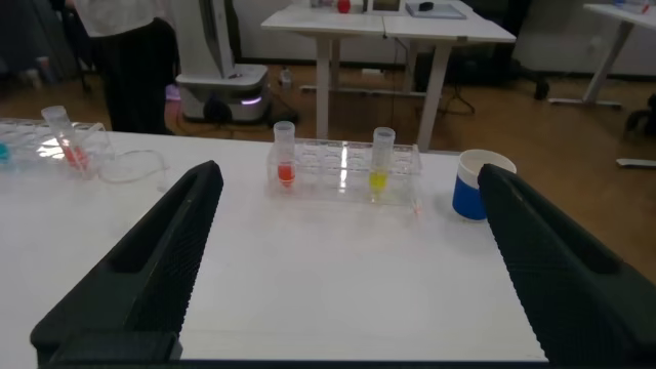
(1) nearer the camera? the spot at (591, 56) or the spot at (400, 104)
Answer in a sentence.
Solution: Of the spot at (400, 104) and the spot at (591, 56), the one nearer the lens is the spot at (400, 104).
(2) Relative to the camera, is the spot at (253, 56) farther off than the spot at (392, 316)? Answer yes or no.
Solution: Yes.
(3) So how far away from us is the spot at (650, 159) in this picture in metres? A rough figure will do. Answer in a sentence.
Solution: Seen from the camera, the spot at (650, 159) lies at a depth of 2.0 m.
